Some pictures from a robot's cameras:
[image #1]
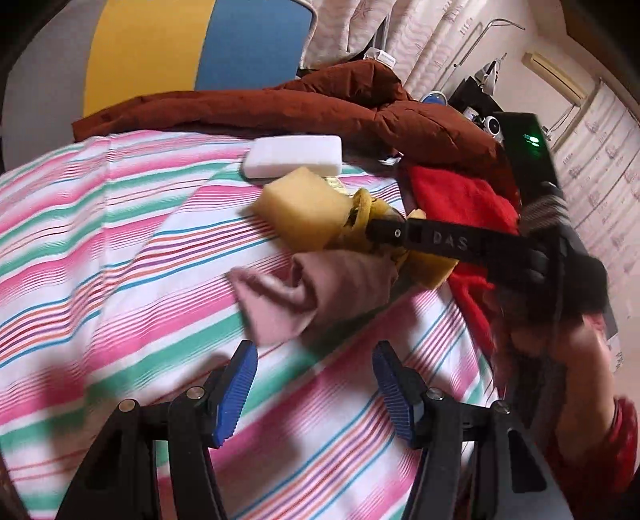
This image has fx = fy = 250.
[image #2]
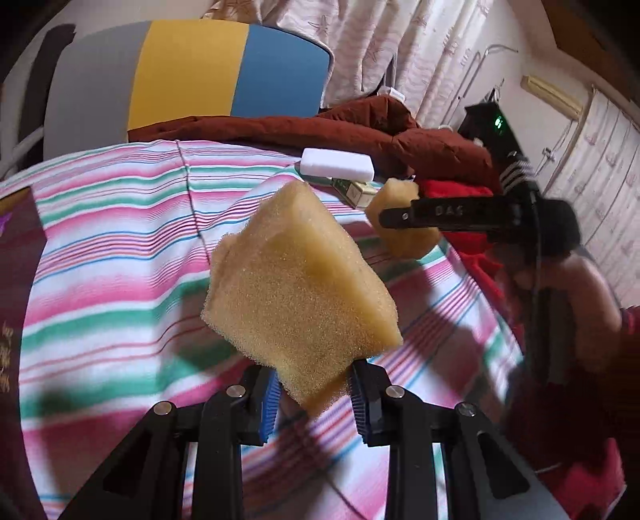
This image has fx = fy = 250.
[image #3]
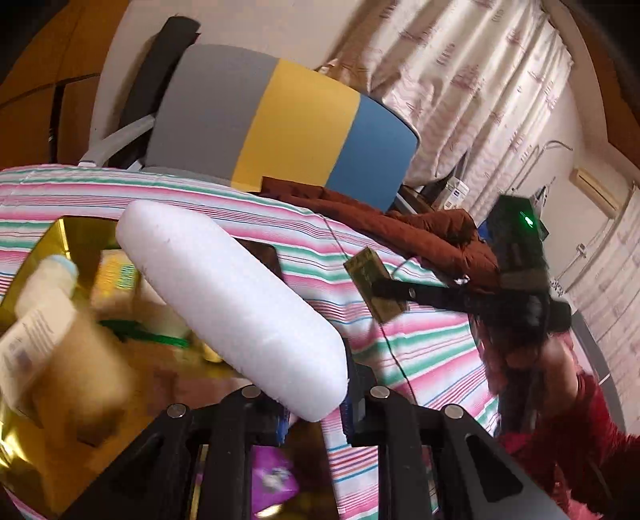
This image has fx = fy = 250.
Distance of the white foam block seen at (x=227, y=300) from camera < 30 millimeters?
Nope.

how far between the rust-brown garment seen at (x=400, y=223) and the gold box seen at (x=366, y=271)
343 millimeters.

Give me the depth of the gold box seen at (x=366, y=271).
230 millimeters.

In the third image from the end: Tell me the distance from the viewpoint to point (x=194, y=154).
219 millimeters.

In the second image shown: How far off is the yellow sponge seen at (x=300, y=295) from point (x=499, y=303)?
268 millimeters.

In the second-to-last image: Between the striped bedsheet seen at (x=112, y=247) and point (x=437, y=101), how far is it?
1773 millimeters.

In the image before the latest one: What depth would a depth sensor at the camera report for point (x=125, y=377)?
90 millimeters.

